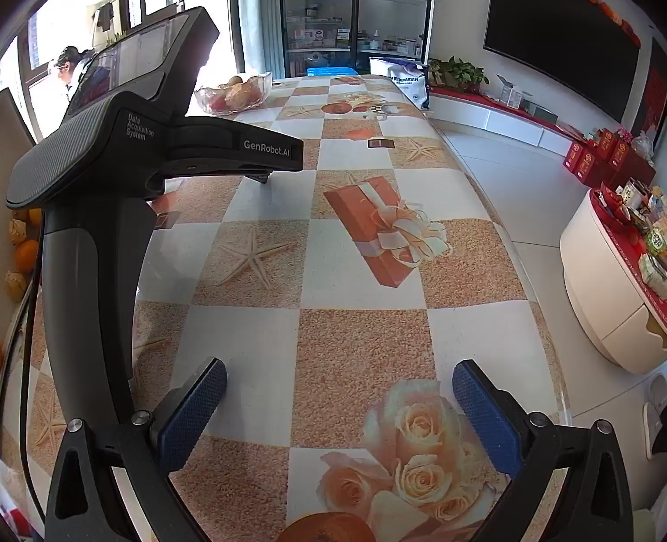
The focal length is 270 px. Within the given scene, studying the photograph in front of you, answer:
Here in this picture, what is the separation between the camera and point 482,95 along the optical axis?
1.52 meters

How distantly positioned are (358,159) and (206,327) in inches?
7.13

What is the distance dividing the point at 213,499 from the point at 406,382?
9.7 cm

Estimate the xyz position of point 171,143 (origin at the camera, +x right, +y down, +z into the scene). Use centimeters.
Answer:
(-5.7, -4.6, 7.6)

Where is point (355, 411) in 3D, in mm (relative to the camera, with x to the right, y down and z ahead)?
(9, 57, 99)

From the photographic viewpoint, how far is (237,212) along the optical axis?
18.0 centimetres

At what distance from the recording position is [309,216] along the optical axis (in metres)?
0.17

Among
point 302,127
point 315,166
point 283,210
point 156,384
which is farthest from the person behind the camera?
point 302,127

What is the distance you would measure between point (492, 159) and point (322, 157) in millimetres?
1638

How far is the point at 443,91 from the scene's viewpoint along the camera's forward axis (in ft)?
4.74

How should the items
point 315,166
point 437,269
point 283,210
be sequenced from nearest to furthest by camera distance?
point 437,269, point 283,210, point 315,166

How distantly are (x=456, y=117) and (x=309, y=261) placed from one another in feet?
6.40

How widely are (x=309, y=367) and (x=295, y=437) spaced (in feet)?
0.10

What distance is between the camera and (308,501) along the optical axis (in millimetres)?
75

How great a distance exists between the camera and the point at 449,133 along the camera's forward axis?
5.144 ft

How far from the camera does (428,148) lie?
0.766 ft

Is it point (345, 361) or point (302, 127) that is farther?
point (302, 127)

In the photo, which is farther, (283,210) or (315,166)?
(315,166)

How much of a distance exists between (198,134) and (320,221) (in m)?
0.10

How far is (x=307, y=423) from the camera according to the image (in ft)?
0.32

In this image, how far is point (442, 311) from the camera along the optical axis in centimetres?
12.7

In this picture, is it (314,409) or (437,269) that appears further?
(437,269)

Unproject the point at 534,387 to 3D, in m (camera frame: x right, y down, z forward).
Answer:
(0.097, 0.055, 0.095)
